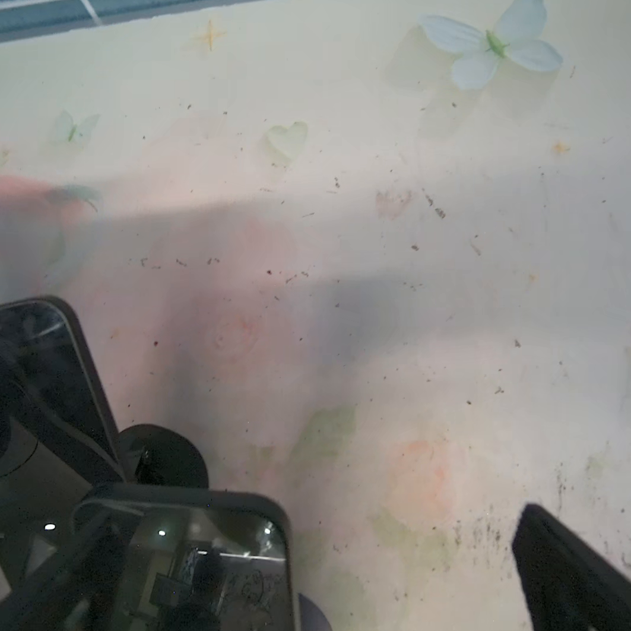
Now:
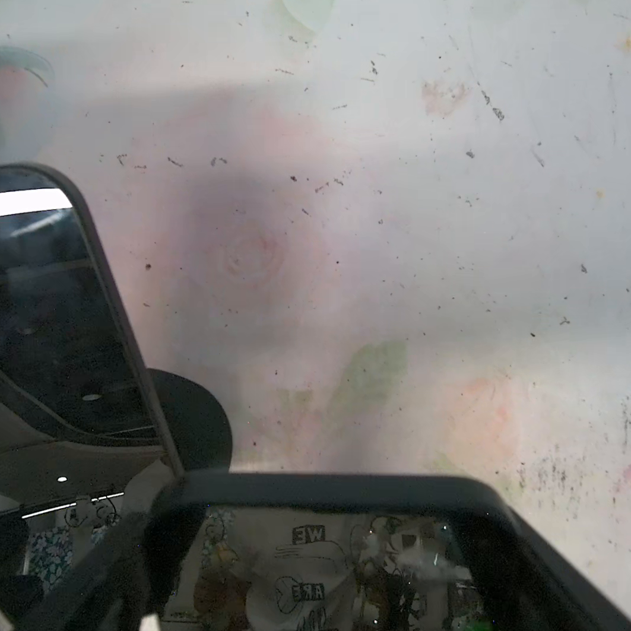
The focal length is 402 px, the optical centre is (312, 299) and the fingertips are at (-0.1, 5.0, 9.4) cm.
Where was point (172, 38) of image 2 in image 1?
[186, 171]
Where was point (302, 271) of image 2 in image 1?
[272, 347]
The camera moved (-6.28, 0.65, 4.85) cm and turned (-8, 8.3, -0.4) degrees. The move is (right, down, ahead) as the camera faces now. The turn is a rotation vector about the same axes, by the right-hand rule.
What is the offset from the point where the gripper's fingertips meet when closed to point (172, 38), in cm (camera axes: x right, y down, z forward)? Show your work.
In image 1: (186, 171)
Lens distortion: small
Without the rotation = (186, 171) rotated by (8, -8.3, 0.4) degrees = (110, 94)
Shift in x = 110 − 172 = -62 px
Pixels from centre = 110 − 312 = -202 px
Depth = (focal length × move right − pixels from centre × move ahead) / shift = (402 × (-6.28) − (-202) × 4.85) / (-62) = (-2524.56 − (-979.7)) / (-62) = -1544.86 / (-62) = 24.9 cm
Right of the camera ≈ -8.7 cm
Down from the camera ≈ -15.2 cm
From the fingertips = (right, down, depth) − fingertips = (-8.7, -15.2, 24.9) − (-0.1, 5.0, 9.4) = (-8.6, -20.2, 15.5) cm
Would closing now pinch that exact spot? no
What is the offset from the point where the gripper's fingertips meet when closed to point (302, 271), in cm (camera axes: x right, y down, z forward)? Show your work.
In image 1: (272, 347)
Lens distortion: small
Without the rotation = (272, 347) rotated by (8, -8.3, 0.4) degrees = (212, 291)
Shift in x = 212 − 302 = -90 px
Pixels from centre = 212 − 312 = -100 px
Depth = (focal length × move right − pixels from centre × move ahead) / shift = (402 × (-6.28) − (-100) × 4.85) / (-90) = (-2524.56 − (-485)) / (-90) = -2039.56 / (-90) = 22.7 cm
Right of the camera = (x − centre x) × depth / focal length = (302 − 312) × 22.7 / 402 = -0.6 cm
Down from the camera = (y − centre y) × depth / focal length = (271 − 299) × 22.7 / 402 = -1.6 cm
From the fingertips = (right, down, depth) − fingertips = (-0.6, -1.6, 22.7) − (-0.1, 5.0, 9.4) = (-0.5, -6.6, 13.3) cm
Would closing now pinch that exact spot? no
